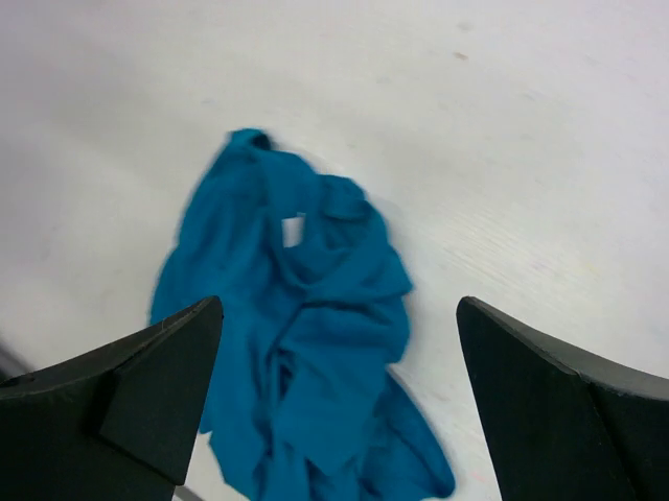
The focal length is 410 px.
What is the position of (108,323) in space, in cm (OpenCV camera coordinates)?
(-24.8, 7.0, 43.0)

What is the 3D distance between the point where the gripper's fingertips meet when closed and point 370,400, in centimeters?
19.7

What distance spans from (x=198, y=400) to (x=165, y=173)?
1.149 feet

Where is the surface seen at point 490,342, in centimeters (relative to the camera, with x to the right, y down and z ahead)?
(4.3, 2.5, 11.8)

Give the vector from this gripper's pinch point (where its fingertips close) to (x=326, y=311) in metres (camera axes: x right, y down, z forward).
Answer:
(-0.012, 0.027, 0.191)

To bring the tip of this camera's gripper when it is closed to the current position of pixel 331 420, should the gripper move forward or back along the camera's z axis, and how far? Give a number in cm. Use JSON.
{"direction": "forward", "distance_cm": 15.5}

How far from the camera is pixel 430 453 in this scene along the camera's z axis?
355 mm

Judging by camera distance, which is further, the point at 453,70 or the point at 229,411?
the point at 453,70

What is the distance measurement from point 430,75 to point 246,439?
0.354m

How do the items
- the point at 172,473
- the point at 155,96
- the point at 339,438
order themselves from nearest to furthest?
1. the point at 172,473
2. the point at 339,438
3. the point at 155,96

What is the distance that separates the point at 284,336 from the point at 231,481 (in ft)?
0.452

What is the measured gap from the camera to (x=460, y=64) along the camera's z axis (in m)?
0.365

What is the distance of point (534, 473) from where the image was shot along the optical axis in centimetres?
9.1

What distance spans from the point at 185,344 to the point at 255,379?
0.754 feet

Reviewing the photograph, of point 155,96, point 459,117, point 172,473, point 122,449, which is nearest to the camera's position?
point 122,449

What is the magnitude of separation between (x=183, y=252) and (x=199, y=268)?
0.023 metres

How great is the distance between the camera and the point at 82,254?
43.8 centimetres

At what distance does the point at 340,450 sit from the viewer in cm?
30.7

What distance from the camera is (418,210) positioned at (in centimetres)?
36.9

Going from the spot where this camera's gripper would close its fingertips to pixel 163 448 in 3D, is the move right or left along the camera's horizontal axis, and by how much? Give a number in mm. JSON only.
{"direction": "left", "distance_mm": 43}

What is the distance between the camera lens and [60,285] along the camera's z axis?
44.3 cm

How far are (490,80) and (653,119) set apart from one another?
134 mm

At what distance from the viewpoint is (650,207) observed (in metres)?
0.332

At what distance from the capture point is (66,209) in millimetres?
444

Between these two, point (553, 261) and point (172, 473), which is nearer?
point (172, 473)

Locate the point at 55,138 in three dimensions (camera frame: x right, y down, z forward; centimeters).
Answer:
(-31.7, -13.1, 44.9)

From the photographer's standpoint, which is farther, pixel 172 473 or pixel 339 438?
pixel 339 438
